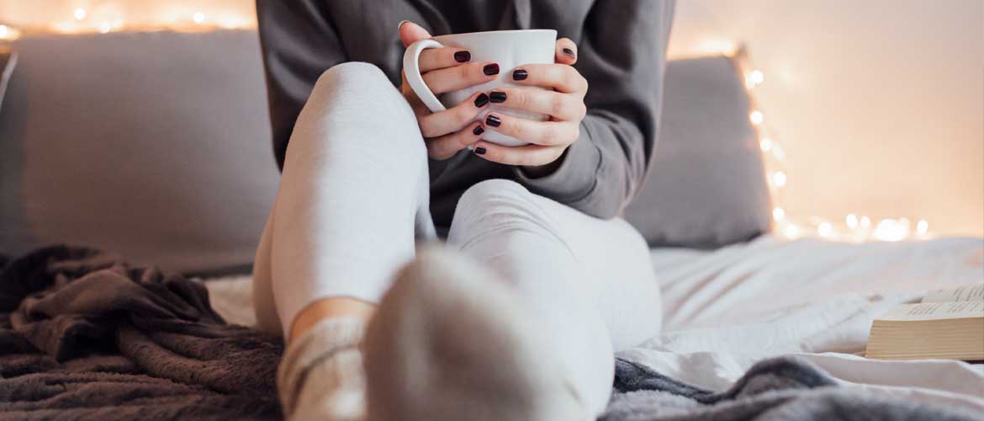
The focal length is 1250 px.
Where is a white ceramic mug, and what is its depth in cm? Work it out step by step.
Pixel: (484, 51)
Edges: (407, 82), (553, 55)
Size in pixels = sqrt((553 - 407)^2 + (82 - 55)^2) = 148 px
Real size: about 13.8 cm
Distance from the camera = focal length * real size / size in pixels = 1250 * 13.8 / 148 = 116.6 cm
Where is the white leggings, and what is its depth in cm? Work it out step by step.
Pixel: (490, 226)
Edges: (283, 169), (658, 315)
Size in pixels = sqrt((658 - 283)^2 + (315 - 169)^2) = 402 px
Real size: about 33.7 cm
Distance from the camera = focal length * real size / size in pixels = 1250 * 33.7 / 402 = 104.8 cm
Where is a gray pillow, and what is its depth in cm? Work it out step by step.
Pixel: (704, 162)
Edges: (698, 246), (710, 58)
Size in pixels = sqrt((710 - 698)^2 + (246 - 58)^2) = 188 px
Real size: about 32.1 cm
Distance from the camera = focal length * real size / size in pixels = 1250 * 32.1 / 188 = 213.4 cm
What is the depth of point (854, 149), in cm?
244.5
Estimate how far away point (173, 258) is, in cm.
194.4
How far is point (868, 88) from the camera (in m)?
2.40
